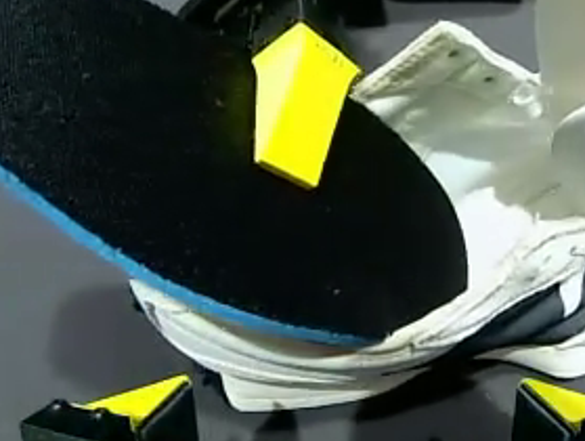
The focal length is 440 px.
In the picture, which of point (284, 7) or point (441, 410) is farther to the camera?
point (441, 410)

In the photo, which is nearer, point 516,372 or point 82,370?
point 516,372

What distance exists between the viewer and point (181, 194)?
0.090 m

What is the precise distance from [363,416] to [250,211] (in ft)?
0.419

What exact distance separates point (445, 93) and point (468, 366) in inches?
4.94

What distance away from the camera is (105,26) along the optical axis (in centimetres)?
8.8

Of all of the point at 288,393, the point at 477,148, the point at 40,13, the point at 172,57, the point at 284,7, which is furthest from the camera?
the point at 288,393

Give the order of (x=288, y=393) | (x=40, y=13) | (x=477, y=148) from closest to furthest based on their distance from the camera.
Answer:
(x=40, y=13), (x=477, y=148), (x=288, y=393)

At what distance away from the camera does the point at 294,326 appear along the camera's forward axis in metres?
0.095

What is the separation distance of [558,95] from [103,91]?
133 millimetres

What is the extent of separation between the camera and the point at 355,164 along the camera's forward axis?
13.4cm

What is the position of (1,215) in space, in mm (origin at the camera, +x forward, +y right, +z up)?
(288, -226, 5)

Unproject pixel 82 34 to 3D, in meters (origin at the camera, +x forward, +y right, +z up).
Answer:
(0.083, -0.047, 0.039)

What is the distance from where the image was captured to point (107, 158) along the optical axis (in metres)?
0.080

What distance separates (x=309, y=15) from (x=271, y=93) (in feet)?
0.087

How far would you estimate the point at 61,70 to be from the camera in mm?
78

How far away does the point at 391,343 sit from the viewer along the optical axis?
119 millimetres

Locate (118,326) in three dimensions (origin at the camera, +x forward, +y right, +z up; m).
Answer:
(0.227, -0.097, -0.057)

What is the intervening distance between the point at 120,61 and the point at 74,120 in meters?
0.020

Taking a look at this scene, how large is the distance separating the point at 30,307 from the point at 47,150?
22.2 cm

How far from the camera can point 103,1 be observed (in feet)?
0.295

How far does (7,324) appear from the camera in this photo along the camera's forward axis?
0.240m

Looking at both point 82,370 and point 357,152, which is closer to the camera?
point 357,152
